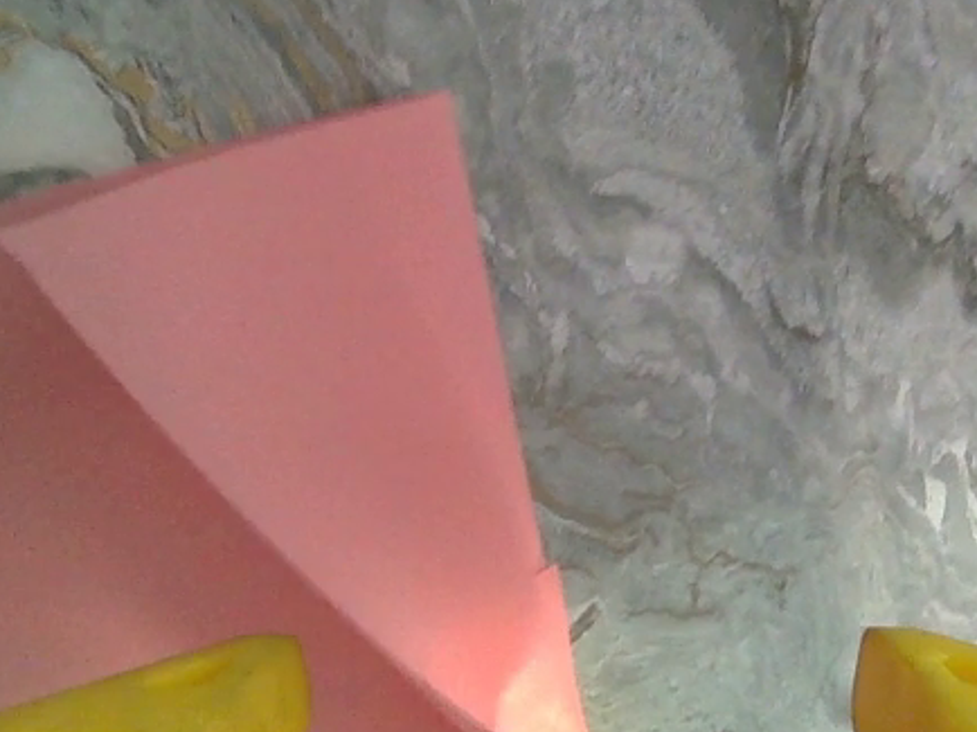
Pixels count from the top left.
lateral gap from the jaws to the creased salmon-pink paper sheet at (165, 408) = 6 cm left
